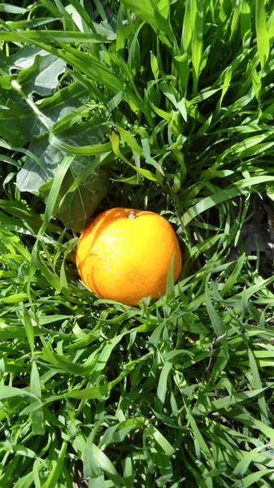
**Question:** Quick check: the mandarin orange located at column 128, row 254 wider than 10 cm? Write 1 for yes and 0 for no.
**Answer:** 0

